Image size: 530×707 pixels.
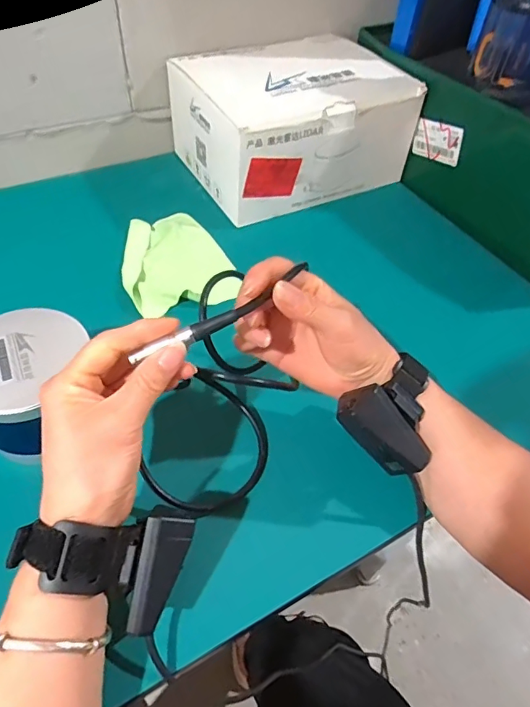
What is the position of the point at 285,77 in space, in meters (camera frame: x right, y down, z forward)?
(0.025, -0.339, 0.590)

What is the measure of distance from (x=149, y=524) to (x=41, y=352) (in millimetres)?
160

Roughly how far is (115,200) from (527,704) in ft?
3.731

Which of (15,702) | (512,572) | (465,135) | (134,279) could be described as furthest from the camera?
(465,135)

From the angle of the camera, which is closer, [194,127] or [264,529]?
[264,529]

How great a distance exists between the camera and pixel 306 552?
360 millimetres

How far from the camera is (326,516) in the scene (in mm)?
371

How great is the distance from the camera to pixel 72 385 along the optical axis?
28.1cm

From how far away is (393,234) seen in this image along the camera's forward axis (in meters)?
0.608

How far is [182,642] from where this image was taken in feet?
1.037

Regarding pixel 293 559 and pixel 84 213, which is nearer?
pixel 293 559

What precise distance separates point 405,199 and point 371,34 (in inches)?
9.21

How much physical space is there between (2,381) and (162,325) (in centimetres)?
13.5

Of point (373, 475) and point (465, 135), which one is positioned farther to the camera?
point (465, 135)

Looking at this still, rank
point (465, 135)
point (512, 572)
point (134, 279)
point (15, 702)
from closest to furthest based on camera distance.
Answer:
point (15, 702) → point (512, 572) → point (134, 279) → point (465, 135)

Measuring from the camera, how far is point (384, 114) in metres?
0.587

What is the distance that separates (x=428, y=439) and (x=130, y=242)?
0.395 metres

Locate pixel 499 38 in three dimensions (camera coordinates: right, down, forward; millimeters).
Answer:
(261, -351, 536)

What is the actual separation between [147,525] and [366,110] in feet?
1.682

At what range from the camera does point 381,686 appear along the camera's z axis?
0.513m

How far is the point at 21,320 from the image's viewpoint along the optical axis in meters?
0.377

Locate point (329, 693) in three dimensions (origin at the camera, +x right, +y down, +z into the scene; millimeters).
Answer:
(64, 340, 482)

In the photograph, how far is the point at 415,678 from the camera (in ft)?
3.095
